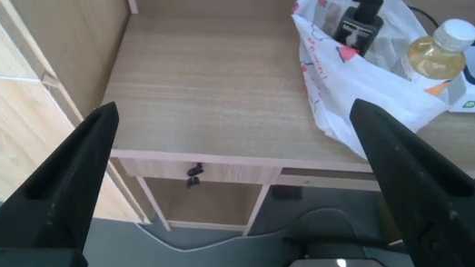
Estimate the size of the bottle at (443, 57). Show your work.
Physical size ≈ 6.3 cm
Edges: (420, 38), (461, 71)
Size in the image = √((461 − 420)² + (71 − 38)²) = 53 px
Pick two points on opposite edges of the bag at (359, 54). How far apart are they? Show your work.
Physical size ≈ 22.2 cm
Edges: (303, 72), (425, 35)
Size in the image = √((425 − 303)² + (72 − 35)²) = 127 px
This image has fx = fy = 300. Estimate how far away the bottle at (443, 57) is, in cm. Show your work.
Depth = focal length × physical size ÷ size in the image = 300 × 6.3 ÷ 53 = 35.7 cm
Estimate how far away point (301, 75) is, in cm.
54.4
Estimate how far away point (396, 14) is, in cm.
53.7
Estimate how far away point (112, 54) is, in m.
0.586
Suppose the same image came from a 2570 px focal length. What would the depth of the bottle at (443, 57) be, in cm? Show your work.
Depth = focal length × physical size ÷ size in the image = 2570 × 6.3 ÷ 53 = 305.5 cm
